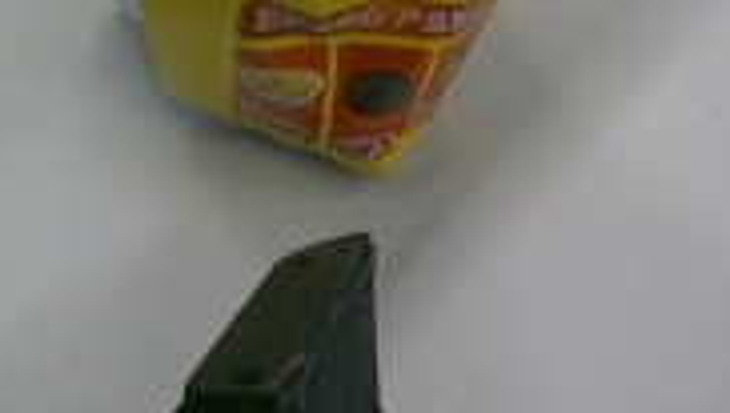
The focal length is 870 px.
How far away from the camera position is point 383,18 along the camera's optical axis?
15.0 cm

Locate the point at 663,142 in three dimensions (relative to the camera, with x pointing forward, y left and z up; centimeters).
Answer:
(21.0, -7.5, 1.6)

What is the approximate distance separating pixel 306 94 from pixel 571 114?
0.08 m

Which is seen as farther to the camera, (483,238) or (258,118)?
(483,238)

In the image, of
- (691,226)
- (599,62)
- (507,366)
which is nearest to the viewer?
(507,366)

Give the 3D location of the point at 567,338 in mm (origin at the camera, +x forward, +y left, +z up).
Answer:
(177, -43, -28)

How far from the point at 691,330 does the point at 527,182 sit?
50mm

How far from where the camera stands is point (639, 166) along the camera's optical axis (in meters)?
0.20

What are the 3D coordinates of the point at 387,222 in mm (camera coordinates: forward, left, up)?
(187, -5, -4)

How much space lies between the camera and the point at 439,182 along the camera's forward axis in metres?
0.20

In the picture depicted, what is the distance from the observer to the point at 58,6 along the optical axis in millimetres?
207

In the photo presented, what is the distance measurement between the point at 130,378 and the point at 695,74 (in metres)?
0.16

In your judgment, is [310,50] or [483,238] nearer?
[310,50]

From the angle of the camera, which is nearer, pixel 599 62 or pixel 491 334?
pixel 491 334

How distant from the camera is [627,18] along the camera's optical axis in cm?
23.2

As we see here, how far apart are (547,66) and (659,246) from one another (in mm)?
55

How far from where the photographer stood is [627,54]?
22.5 cm

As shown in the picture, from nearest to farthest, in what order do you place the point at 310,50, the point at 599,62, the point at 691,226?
the point at 310,50 → the point at 691,226 → the point at 599,62

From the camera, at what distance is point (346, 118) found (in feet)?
0.53

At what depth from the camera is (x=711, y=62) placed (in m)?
0.23

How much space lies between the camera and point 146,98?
19.7cm

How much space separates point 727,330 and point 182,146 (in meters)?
0.12
